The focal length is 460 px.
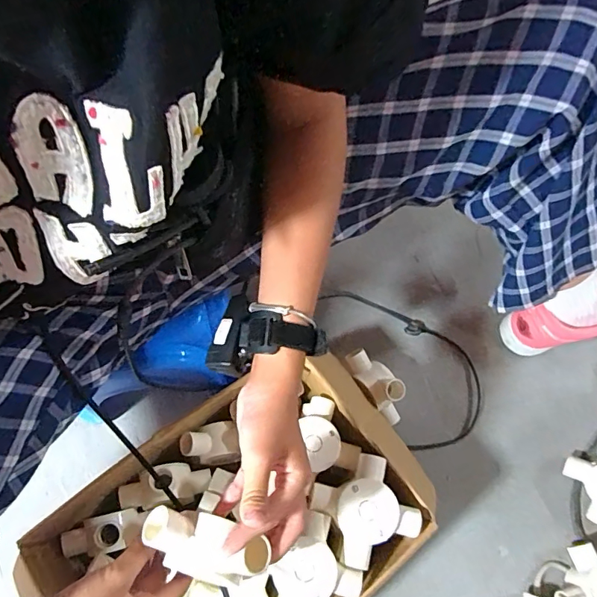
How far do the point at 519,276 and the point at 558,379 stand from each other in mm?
237

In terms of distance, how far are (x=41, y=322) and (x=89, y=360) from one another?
54 millimetres

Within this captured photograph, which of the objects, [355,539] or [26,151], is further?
[355,539]

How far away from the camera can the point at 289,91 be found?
35.8cm

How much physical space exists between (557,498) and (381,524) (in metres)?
0.340

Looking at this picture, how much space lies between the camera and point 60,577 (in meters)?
0.475

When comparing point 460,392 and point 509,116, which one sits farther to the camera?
point 460,392

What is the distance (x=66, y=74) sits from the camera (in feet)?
0.655

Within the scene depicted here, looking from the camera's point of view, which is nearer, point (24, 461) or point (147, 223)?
point (147, 223)

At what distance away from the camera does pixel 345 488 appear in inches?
18.45

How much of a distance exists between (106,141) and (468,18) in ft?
1.117

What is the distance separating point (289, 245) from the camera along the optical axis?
37.6cm

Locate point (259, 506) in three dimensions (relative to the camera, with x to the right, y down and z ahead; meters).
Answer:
(-0.029, 0.151, 0.315)

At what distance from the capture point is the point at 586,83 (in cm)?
43.7

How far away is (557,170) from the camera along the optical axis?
507 mm

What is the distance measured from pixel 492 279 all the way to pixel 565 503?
35.9cm

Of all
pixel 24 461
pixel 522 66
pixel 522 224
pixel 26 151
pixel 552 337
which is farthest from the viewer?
pixel 552 337

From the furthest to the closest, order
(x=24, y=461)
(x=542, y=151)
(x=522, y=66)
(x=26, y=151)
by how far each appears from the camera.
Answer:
(x=542, y=151), (x=522, y=66), (x=24, y=461), (x=26, y=151)

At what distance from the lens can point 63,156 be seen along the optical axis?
23.2 centimetres

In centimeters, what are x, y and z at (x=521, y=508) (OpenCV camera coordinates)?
(31.0, 29.8, 64.0)

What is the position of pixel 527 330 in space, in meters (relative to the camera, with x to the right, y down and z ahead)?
(0.324, 0.053, 0.690)

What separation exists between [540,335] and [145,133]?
24.89 inches

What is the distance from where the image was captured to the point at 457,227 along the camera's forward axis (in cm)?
82.5
